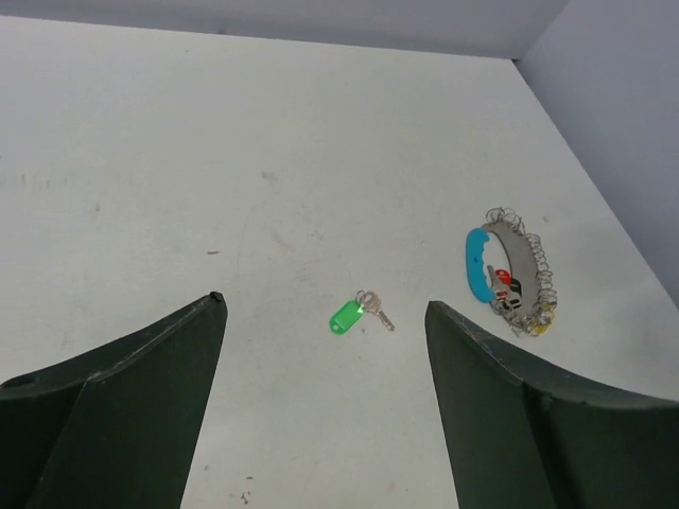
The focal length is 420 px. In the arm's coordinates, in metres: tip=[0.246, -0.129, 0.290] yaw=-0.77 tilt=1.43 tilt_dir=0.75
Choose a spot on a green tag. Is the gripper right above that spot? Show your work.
Green tag: pixel (343, 320)
Going straight down, the gripper lands at: (225, 423)
Gap right in the image: about 0.112 m
Gap up in the image: about 0.116 m
Image right, in the arm's axes = (cos(yaw), sin(yaw)) = (cos(-0.77), sin(-0.77)) = (0.718, -0.696)
Image up, in the arm's axes = (-sin(yaw), cos(yaw)) = (0.696, 0.718)
Move = gap right * image right + gap up * image up = 0.112 * (0.718, -0.696) + 0.116 * (0.696, 0.718) = (0.161, 0.005) m
Goal = tip + move = (0.246, -0.129) + (0.161, 0.005) = (0.407, -0.124) m
Length of the move = sqrt(0.161^2 + 0.005^2) = 0.161 m
Lined up (within 0.02 m)? 0.161 >= 0.02, so no
